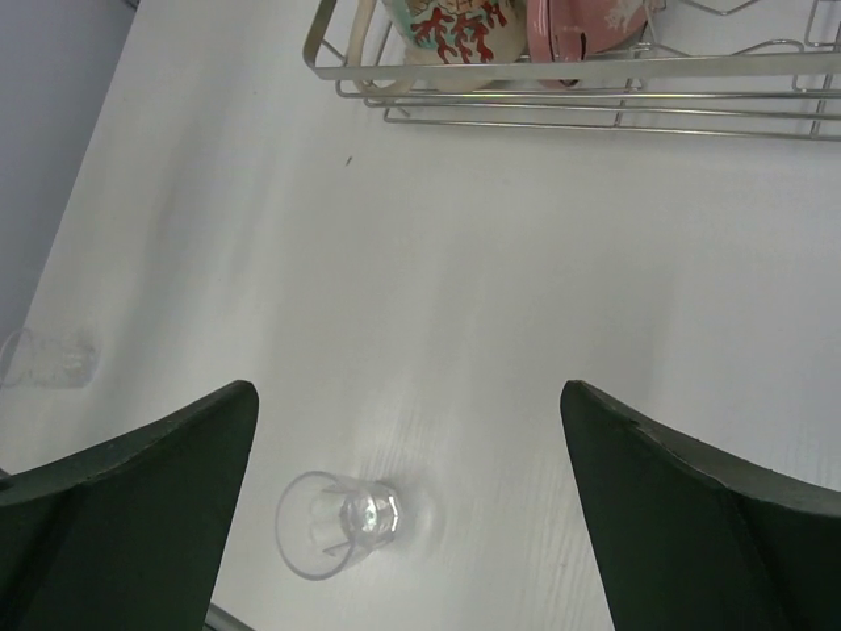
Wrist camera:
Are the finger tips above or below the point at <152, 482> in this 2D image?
above
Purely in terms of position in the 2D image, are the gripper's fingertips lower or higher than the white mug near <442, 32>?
lower
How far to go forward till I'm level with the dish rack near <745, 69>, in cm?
17.7 cm
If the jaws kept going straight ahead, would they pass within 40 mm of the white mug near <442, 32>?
yes
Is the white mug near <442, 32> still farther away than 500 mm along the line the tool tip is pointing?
no
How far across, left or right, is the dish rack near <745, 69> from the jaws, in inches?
right by 6.5 in
